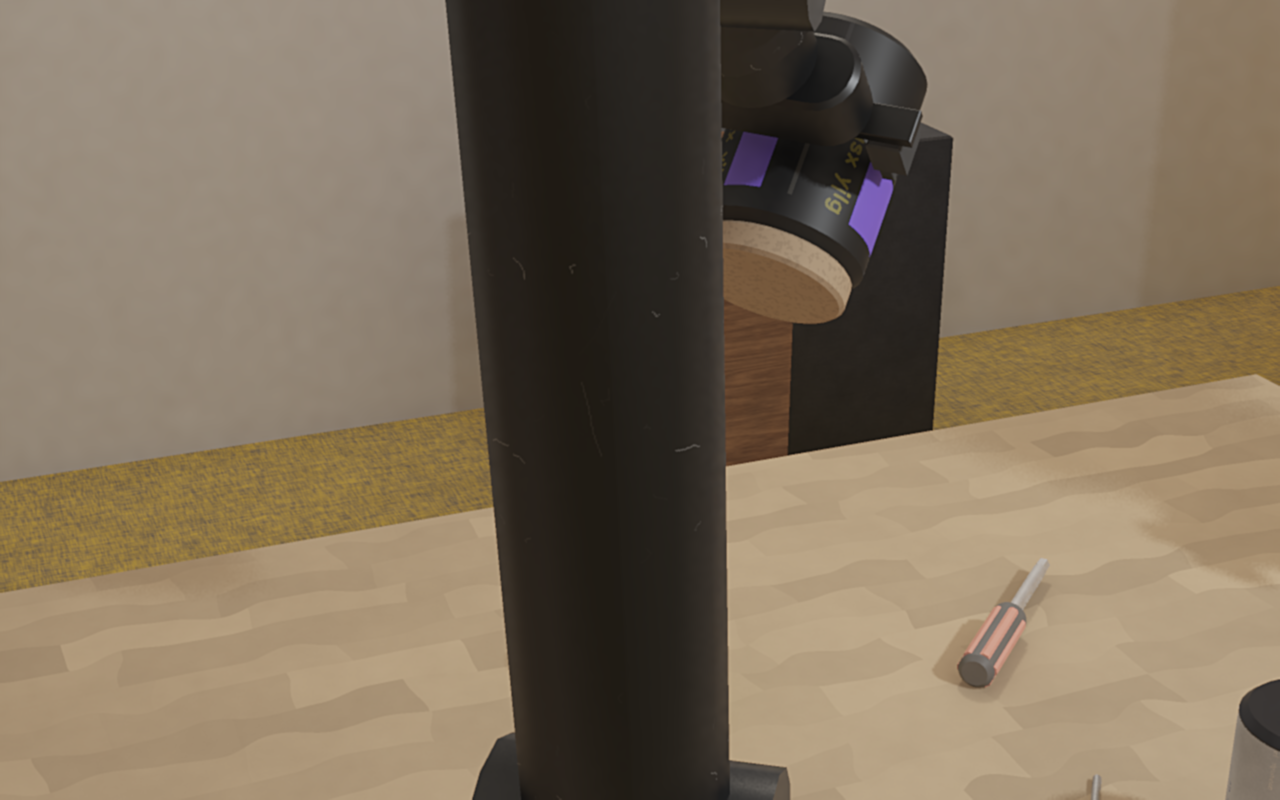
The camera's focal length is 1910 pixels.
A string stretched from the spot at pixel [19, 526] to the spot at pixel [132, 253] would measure 52.9 cm.
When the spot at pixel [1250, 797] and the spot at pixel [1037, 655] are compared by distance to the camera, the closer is the spot at pixel [1250, 797].
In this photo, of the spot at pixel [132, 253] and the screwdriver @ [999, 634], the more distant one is the spot at pixel [132, 253].
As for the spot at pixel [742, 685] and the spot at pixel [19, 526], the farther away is the spot at pixel [19, 526].
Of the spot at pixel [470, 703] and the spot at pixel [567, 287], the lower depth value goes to the spot at pixel [567, 287].
